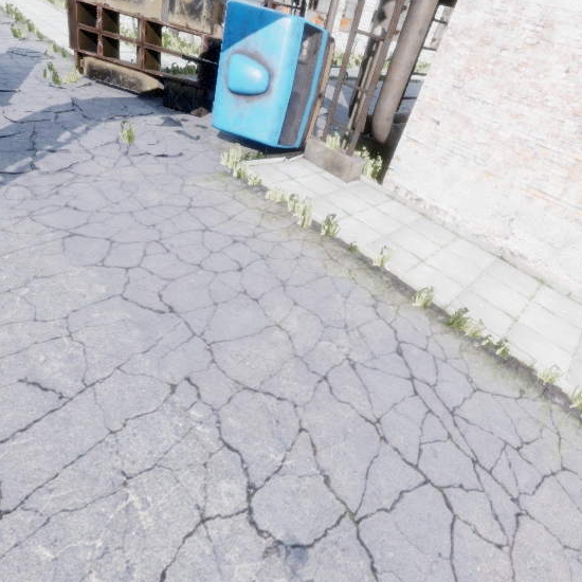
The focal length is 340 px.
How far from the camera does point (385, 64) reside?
110 ft

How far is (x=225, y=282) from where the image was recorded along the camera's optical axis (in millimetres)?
5473

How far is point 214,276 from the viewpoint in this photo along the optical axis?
550 centimetres

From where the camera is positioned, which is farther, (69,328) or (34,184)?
(34,184)

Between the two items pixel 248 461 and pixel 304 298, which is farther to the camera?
pixel 304 298

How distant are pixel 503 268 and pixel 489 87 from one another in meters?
3.88

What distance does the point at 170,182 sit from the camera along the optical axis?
746 cm

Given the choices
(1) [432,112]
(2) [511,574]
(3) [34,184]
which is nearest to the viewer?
(2) [511,574]

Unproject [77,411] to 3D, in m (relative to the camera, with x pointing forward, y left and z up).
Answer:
(3.53, 2.25, -1.26)

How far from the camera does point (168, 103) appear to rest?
1097cm

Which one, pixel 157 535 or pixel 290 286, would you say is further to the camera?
pixel 290 286

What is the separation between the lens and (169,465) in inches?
132

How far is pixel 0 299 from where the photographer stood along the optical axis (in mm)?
4296

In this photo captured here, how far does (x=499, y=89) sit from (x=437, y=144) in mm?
1559

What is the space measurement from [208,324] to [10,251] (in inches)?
127

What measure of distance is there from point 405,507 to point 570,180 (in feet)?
23.1

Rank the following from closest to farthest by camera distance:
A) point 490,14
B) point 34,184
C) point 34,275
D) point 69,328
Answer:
point 69,328, point 34,275, point 34,184, point 490,14

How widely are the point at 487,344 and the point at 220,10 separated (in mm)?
11582

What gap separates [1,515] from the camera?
2.80m

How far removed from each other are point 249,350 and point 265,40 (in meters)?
7.30

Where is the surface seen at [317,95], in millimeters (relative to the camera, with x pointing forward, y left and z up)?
(9589, -760, 5593)

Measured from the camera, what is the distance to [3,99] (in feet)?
28.9

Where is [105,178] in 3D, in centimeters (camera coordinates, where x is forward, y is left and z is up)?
(700, 394, 239)
